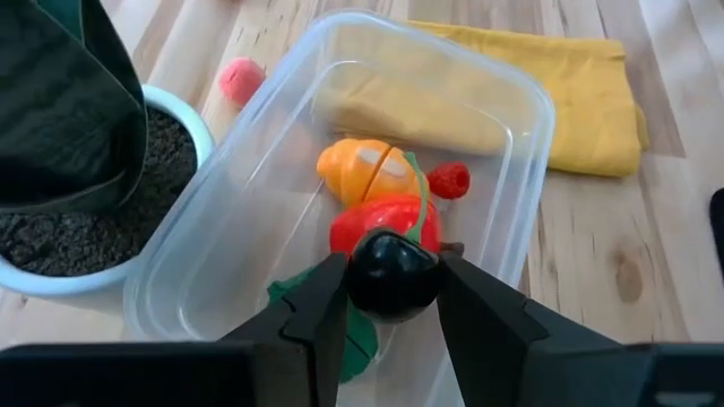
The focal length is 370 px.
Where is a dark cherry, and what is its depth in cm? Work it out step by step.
Pixel: (393, 269)
Endpoints: (351, 257), (433, 301)
Size in the image = sqrt((433 - 351)**2 + (301 - 257)**2) = 93 px
Actual size ~ 2.5 cm
Distance = focal length * actual size / size in the image = 370 * 2.5 / 93 = 9.9 cm
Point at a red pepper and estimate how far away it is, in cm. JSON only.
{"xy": [390, 213], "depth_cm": 17.4}
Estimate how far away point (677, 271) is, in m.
0.23
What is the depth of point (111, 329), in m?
0.19
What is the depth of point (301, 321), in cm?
6.4
